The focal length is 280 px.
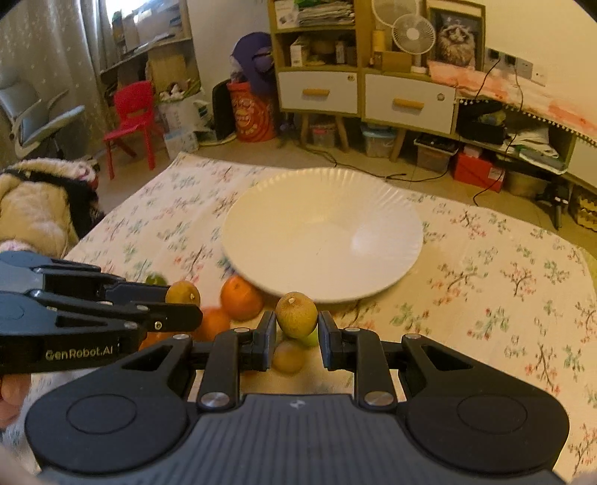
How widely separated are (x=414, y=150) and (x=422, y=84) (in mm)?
335

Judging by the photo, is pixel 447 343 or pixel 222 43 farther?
pixel 222 43

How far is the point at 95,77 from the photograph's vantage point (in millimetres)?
1429

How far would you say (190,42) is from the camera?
4.433 ft

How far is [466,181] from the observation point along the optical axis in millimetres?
981

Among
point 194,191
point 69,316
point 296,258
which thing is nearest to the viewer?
point 69,316

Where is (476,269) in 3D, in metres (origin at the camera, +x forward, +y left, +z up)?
(0.265, -0.202, -0.018)

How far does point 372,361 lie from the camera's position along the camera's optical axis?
74mm

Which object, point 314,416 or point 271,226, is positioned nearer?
point 314,416

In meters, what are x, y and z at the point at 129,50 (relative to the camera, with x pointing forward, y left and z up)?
(1.390, 1.272, 1.545)

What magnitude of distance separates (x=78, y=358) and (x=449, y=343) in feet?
0.857

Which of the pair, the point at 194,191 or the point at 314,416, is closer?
the point at 314,416

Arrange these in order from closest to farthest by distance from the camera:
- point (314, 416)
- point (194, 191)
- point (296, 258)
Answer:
point (314, 416) → point (296, 258) → point (194, 191)

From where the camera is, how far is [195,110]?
143.7cm

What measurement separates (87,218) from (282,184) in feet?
1.617

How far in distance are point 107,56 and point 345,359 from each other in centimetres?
277.4

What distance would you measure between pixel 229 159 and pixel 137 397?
4.538ft

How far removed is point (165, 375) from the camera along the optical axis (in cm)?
6.1

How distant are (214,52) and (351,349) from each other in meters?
1.887

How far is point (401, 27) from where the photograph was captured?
78.9 cm

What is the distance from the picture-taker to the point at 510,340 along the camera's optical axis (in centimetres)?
19.7

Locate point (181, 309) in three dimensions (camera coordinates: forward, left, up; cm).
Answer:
(15.7, 7.0, -3.4)

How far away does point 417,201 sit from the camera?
361 millimetres
